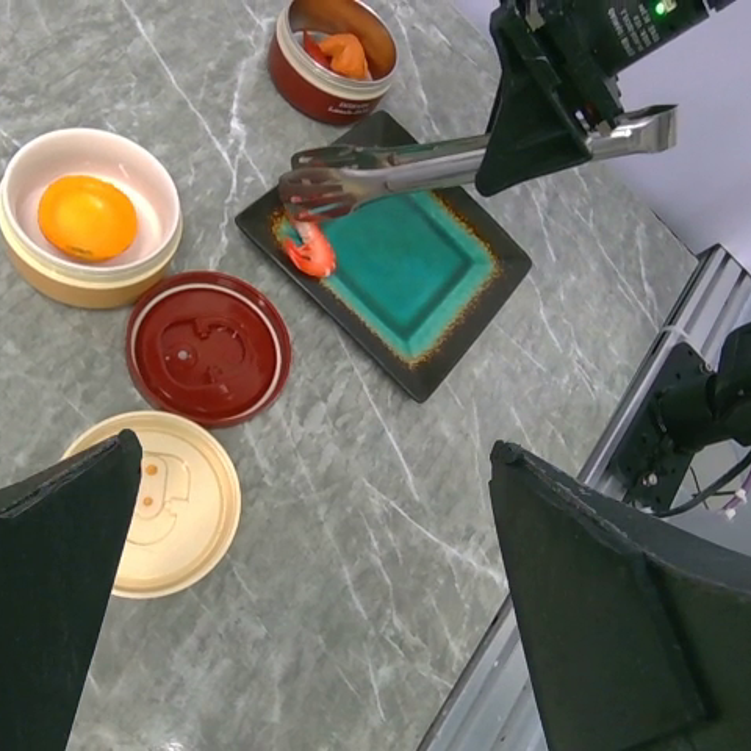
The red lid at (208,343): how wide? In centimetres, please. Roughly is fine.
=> 12 cm, roughly.
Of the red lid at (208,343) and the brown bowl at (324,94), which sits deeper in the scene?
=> The farther one is the brown bowl.
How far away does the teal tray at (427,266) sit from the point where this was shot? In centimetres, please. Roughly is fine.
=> That's 55 cm.
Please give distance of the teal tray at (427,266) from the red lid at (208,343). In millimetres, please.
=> roughly 215 mm
